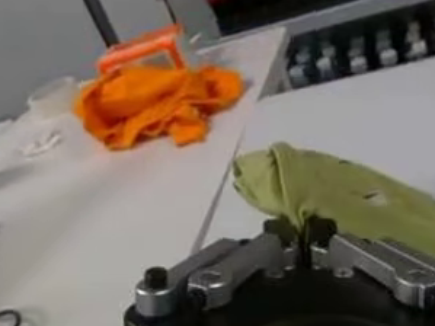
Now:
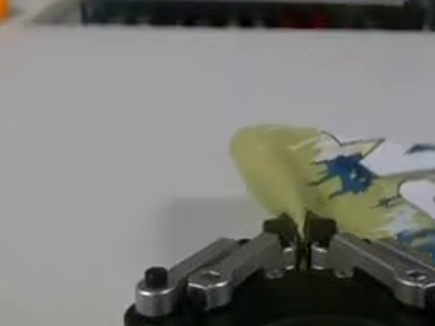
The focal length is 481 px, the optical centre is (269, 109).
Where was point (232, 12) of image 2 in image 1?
[409, 11]
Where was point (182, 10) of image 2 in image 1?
[359, 24]
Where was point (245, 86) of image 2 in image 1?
out of view
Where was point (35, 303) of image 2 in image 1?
out of view
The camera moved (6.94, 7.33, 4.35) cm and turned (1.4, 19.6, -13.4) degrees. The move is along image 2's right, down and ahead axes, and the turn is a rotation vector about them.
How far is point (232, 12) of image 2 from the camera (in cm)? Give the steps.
In image 1: (409, 11)
Lens distortion: small
With the camera's turn undone = (409, 11) rotated by (-1.4, -19.6, 13.4) degrees = (258, 42)
Parallax in y = 42 − 12 = 30 px
Pixels from centre = 42 − 109 = -67 px
Depth = (focal length × move down − pixels from centre × move ahead) / parallax = (481 × 7.33 − (-67) × 4.35) / 30 = (3525.73 − (-291.45)) / 30 = 3817.18 / 30 = 127.2 cm
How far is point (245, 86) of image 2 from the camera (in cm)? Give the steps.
In image 1: out of view, so can't triangulate
Depth by eye ≈ 45.4 cm
